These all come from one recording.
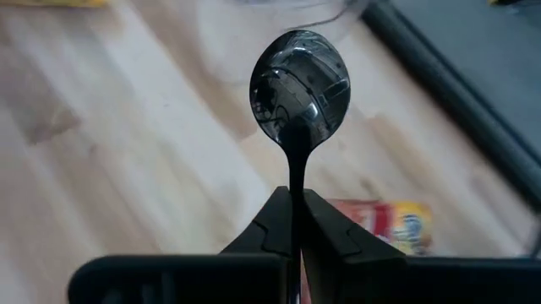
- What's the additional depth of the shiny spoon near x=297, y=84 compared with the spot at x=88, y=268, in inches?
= 2.6
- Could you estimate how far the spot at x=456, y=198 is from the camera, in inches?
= 11.2
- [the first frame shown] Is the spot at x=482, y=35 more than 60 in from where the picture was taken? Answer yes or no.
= yes
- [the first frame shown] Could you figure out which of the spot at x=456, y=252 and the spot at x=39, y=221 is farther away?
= spot at x=456, y=252
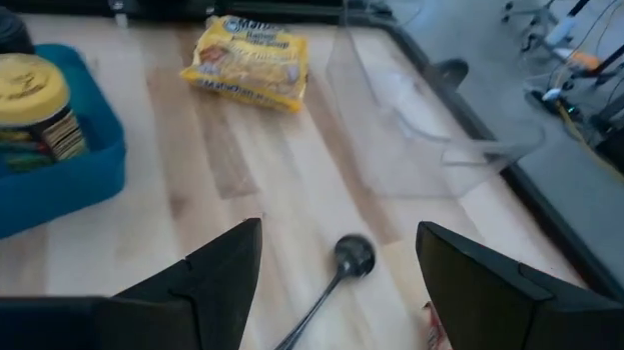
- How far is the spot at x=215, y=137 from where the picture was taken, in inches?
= 13.4
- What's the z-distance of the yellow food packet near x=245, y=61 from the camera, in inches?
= 14.2
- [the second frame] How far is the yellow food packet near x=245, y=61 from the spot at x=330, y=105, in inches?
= 4.7
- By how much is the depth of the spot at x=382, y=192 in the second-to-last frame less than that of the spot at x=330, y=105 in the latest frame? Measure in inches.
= 6.2
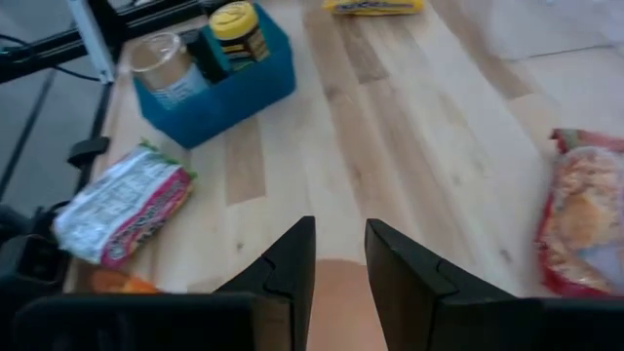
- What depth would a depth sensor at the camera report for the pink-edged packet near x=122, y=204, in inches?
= 12.4
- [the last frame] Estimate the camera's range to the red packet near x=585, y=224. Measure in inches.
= 8.4
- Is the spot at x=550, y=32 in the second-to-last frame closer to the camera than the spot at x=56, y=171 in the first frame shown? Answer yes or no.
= no
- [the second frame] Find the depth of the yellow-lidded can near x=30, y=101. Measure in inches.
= 7.1
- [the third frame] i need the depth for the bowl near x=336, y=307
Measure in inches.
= 10.3
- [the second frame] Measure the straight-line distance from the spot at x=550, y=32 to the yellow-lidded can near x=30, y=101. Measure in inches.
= 161.2
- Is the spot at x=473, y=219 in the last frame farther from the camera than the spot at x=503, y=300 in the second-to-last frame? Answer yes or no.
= yes
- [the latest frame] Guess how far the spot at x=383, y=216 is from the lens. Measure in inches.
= 11.5
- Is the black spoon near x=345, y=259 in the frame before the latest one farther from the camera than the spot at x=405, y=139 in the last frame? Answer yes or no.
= no
